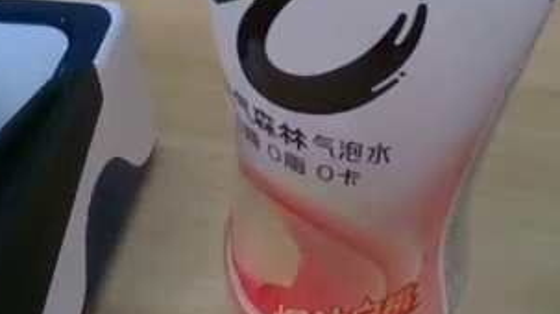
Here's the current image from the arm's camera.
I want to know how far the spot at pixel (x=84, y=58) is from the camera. about 19.6 centimeters
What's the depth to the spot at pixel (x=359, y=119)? about 9.7 centimeters
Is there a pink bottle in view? yep
